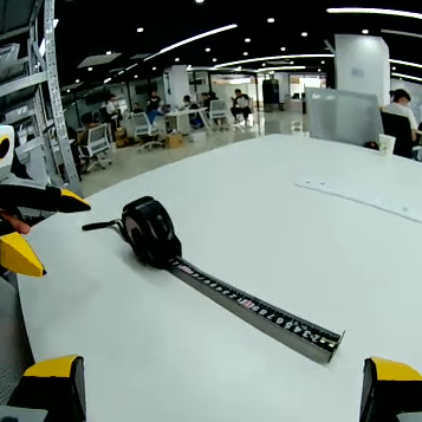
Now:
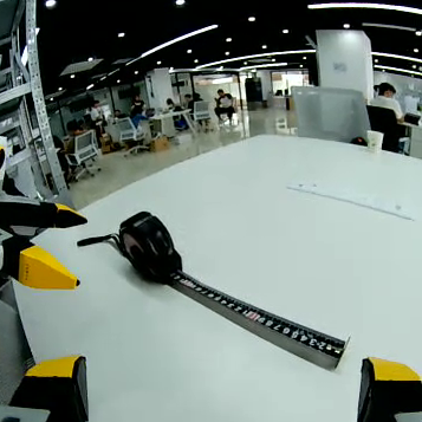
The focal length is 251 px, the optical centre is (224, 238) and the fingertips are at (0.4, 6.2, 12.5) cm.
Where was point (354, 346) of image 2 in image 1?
[349, 342]
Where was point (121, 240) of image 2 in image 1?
[123, 225]
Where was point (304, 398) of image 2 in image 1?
[293, 392]
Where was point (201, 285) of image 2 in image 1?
[198, 271]
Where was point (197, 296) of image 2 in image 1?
[194, 282]
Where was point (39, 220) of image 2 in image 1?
[44, 203]
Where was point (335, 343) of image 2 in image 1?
[329, 336]
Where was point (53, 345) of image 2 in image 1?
[49, 325]
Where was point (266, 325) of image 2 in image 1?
[260, 314]
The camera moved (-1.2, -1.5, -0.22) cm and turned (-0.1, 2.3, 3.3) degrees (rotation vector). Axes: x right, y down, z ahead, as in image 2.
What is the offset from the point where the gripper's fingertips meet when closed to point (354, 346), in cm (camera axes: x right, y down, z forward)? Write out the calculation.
In image 1: (349, 342)
Lens distortion: too large to triangulate
Depth by eye ≈ 20.8 cm
Right of the camera ≈ 12.9 cm
Down from the camera ≈ 10.8 cm
Offset = (right, down, depth) − fingertips = (12.9, 10.8, 20.8) − (0.4, 6.2, 12.5) = (12.5, 4.6, 8.3) cm
Would the fingertips close on that exact spot? no
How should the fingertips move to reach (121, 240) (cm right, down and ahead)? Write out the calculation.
In image 1: (123, 225)
Lens distortion: too large to triangulate
Depth by eye ≈ 33.8 cm
Right of the camera ≈ -14.8 cm
Down from the camera ≈ 0.3 cm
Offset = (right, down, depth) − fingertips = (-14.8, 0.3, 33.8) − (0.4, 6.2, 12.5) = (-15.2, -5.9, 21.3) cm
Would the fingertips close on that exact spot? no
